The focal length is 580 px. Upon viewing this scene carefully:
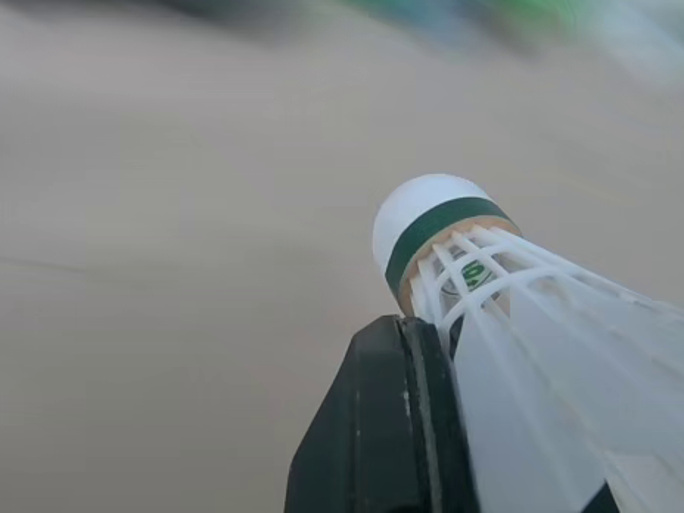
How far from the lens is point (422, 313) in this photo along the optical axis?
9.1cm

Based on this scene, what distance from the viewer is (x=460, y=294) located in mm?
85

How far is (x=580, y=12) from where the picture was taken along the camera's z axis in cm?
42.2

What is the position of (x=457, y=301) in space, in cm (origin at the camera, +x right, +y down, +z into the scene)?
(1.8, 0.7, 8.8)

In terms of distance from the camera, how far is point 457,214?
10.3 centimetres

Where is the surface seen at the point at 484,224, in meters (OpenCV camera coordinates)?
(0.025, -0.006, 0.102)

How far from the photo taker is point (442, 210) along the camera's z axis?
104mm

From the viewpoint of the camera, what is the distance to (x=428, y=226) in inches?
4.05

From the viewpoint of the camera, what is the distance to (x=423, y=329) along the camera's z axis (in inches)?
3.03

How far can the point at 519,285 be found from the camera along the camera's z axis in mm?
83

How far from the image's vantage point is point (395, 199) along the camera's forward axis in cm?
11.4
